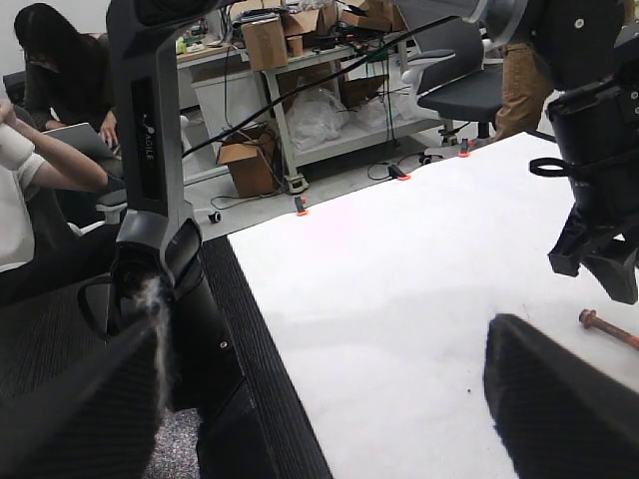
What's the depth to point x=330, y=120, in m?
3.032 m.
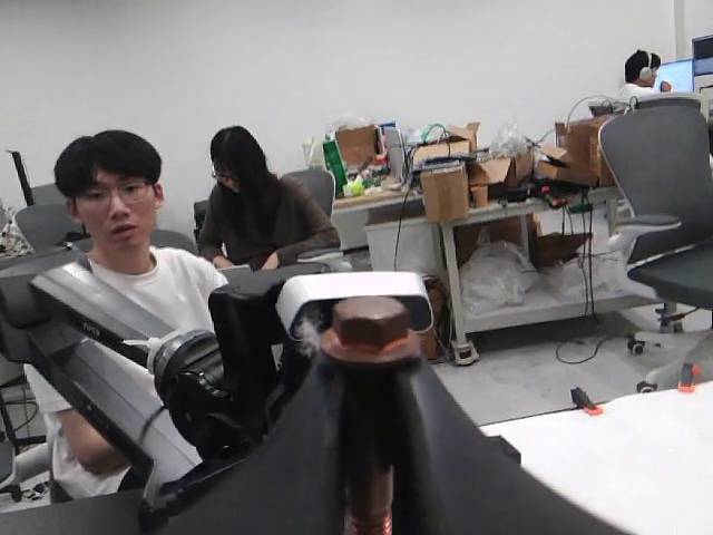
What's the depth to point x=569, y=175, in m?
2.793 m.
